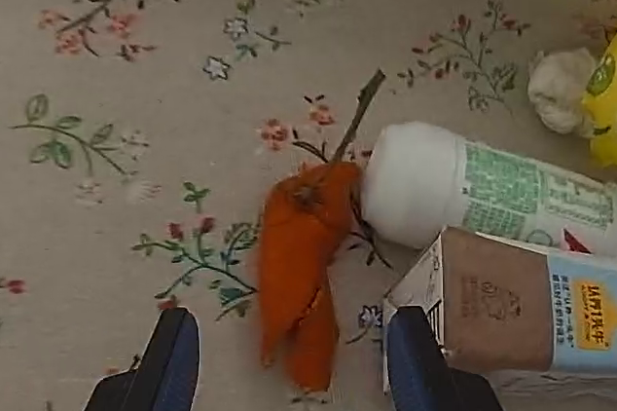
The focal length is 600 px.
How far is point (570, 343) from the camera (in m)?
0.130
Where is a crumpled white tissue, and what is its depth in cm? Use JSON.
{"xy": [562, 91], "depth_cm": 20.4}
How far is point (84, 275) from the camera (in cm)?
16.7
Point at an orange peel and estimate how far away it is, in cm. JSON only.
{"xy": [300, 276], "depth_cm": 17.2}
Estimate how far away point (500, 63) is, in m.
0.223
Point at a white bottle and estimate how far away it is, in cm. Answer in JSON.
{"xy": [509, 198], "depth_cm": 16.8}
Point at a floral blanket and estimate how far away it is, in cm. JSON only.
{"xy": [81, 22], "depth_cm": 19.7}
